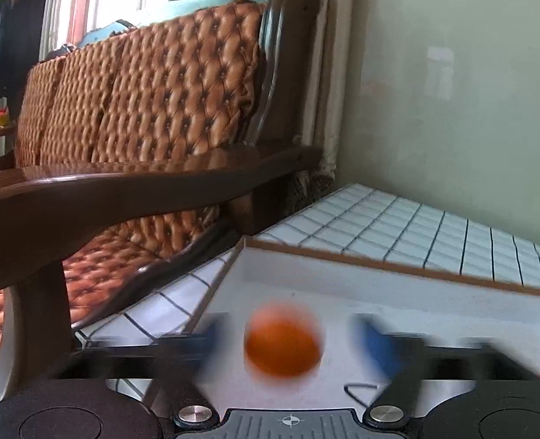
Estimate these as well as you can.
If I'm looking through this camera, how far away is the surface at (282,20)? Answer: Close to 48.3cm.
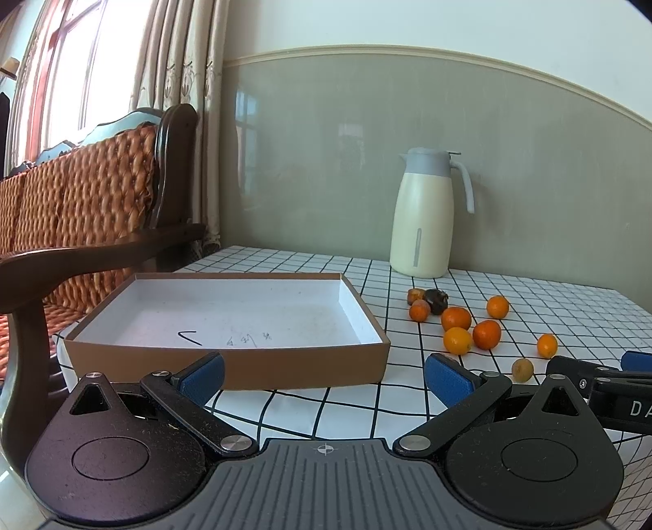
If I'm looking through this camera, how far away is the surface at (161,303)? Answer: Close to 41.2cm.
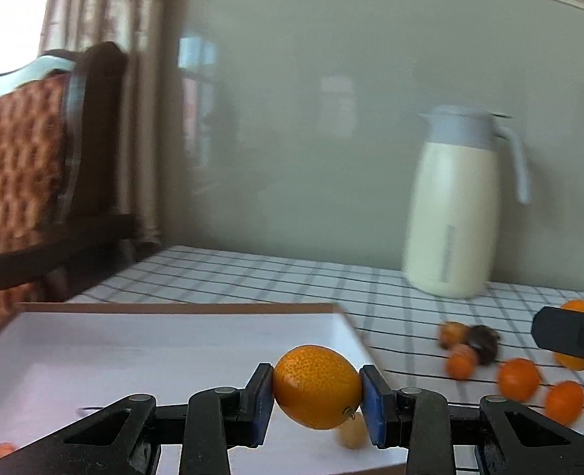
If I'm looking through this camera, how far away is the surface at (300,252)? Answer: Close to 69.6cm.
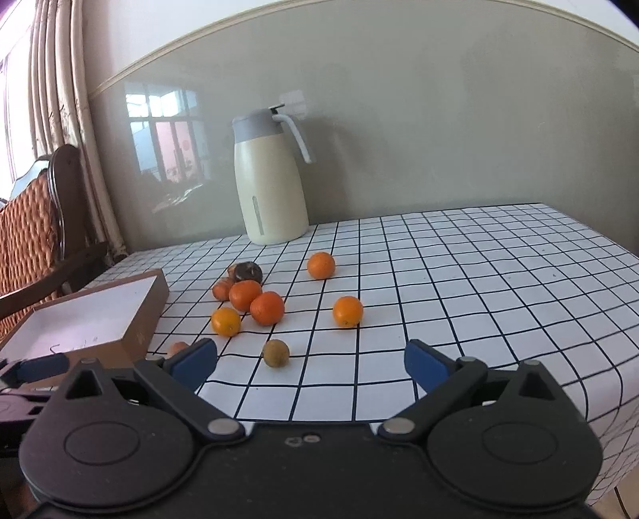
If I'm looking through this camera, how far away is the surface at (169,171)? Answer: Close to 70.0cm.
